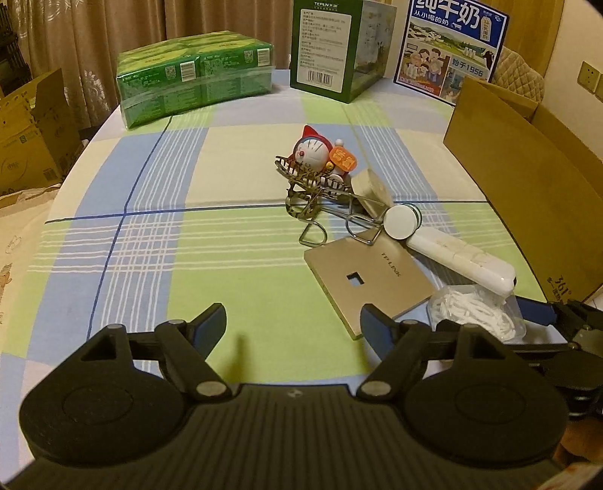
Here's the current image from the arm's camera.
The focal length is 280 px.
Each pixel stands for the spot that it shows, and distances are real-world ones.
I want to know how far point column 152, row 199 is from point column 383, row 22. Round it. distance from point column 152, row 199 to point column 383, row 22 is roughly 54 centimeters
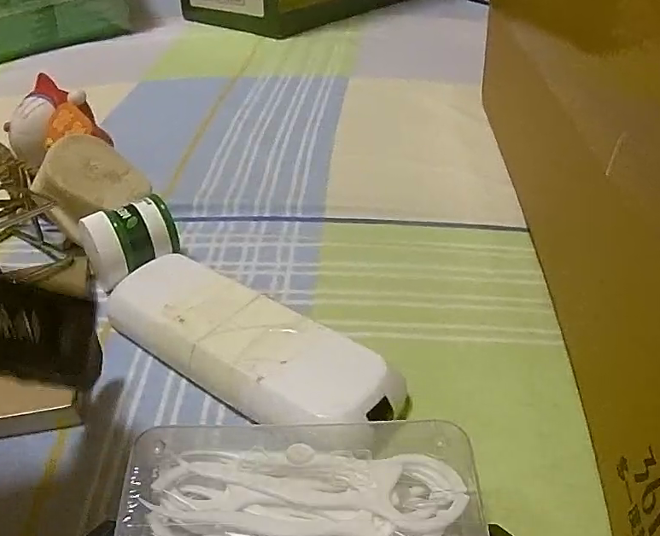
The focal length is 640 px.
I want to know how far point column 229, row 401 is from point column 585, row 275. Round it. distance from point column 229, row 401 to point column 585, row 275 is roughly 12 centimeters
